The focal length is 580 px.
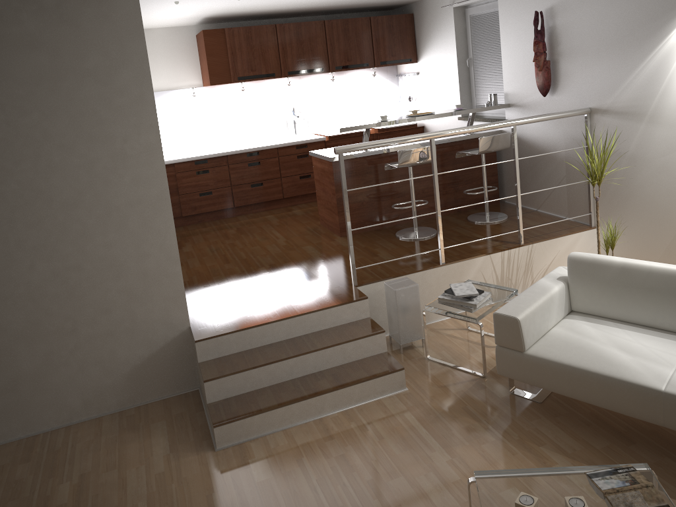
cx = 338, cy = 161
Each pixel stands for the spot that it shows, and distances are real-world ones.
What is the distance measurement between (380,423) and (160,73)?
5166 mm

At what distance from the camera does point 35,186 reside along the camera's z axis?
3.49 m

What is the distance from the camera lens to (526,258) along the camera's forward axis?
4833 mm

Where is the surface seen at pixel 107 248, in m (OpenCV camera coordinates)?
(-1.46, 0.55, 3.66)

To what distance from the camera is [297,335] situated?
12.8 ft

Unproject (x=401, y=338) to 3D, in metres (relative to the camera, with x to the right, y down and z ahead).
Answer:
(0.45, 1.27, 4.12)

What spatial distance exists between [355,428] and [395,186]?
9.18 ft

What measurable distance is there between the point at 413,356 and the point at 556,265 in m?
1.67

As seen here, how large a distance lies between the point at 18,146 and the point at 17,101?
269mm

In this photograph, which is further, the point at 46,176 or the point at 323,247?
the point at 323,247

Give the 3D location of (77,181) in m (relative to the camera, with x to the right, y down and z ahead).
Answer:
(-1.61, 0.12, 3.56)

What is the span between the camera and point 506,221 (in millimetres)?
5526

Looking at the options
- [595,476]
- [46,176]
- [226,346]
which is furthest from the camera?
[226,346]

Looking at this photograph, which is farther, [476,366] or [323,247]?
[323,247]

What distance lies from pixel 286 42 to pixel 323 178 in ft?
6.59

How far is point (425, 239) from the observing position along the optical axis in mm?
5248

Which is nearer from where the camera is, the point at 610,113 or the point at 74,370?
the point at 74,370

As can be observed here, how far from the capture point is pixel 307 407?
344 cm

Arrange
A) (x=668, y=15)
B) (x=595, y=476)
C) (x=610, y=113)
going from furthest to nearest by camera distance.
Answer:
(x=610, y=113) > (x=668, y=15) > (x=595, y=476)

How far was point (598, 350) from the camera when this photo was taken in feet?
10.2

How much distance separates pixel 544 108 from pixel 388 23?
2.65 m

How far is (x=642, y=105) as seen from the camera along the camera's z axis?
4420 millimetres

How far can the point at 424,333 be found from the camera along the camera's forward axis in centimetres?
399
